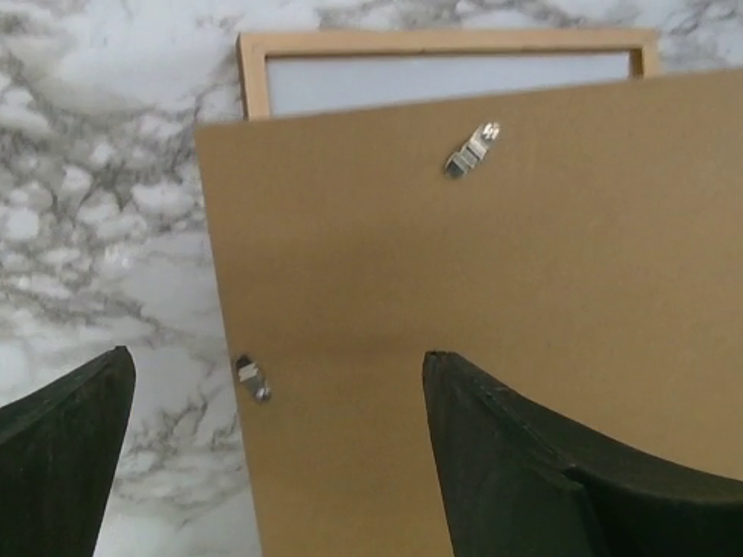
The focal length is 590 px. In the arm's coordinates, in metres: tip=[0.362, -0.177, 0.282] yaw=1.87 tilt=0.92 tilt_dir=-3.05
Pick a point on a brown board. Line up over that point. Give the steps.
Brown board: at (603, 263)
Going straight down, the gripper lands at: (233, 343)
Error right in the image: about 0.133 m
Error up in the image: about 0.030 m
Image right, in the arm's axes = (cos(yaw), sin(yaw)) = (cos(1.87), sin(1.87)) = (-0.295, 0.956)
Image up, in the arm's axes = (-sin(yaw), cos(yaw)) = (-0.956, -0.295)
Move = error right * image right + error up * image up = 0.133 * (-0.295, 0.956) + 0.030 * (-0.956, -0.295) = (-0.068, 0.118) m
Goal = tip + move = (0.362, -0.177) + (-0.068, 0.118) = (0.294, -0.059) m
Length of the move = sqrt((-0.068)^2 + 0.118^2) = 0.136 m
Lined up to begin with (within 0.02 m)? 0.136 >= 0.02, so no
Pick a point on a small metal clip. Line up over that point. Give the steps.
Small metal clip: at (473, 150)
Going straight down, the gripper lands at: (233, 343)
Error right in the image: about 0.077 m
Error up in the image: about 0.069 m
Image right, in the arm's axes = (cos(yaw), sin(yaw)) = (cos(1.87), sin(1.87)) = (-0.295, 0.956)
Image up, in the arm's axes = (-sin(yaw), cos(yaw)) = (-0.956, -0.295)
Move = error right * image right + error up * image up = 0.077 * (-0.295, 0.956) + 0.069 * (-0.956, -0.295) = (-0.089, 0.053) m
Goal = tip + move = (0.362, -0.177) + (-0.089, 0.053) = (0.273, -0.124) m
Length of the move = sqrt((-0.089)^2 + 0.053^2) = 0.104 m
Lined up to begin with (within 0.02 m)? 0.104 >= 0.02, so no
